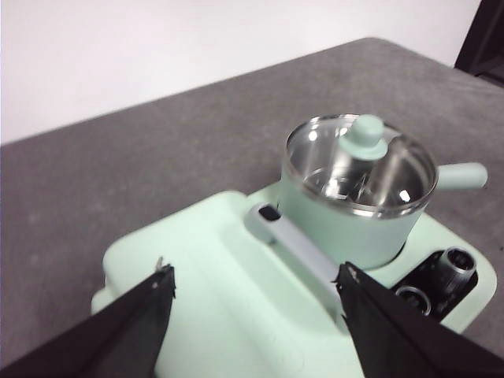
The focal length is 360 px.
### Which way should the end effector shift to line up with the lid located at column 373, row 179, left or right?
Right

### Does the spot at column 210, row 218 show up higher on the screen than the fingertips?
Yes

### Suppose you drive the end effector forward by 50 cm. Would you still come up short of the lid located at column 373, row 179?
No

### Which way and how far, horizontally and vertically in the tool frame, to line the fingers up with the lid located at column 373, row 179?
Right by 14.1 cm, then down by 7.1 cm

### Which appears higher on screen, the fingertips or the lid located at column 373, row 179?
The lid located at column 373, row 179

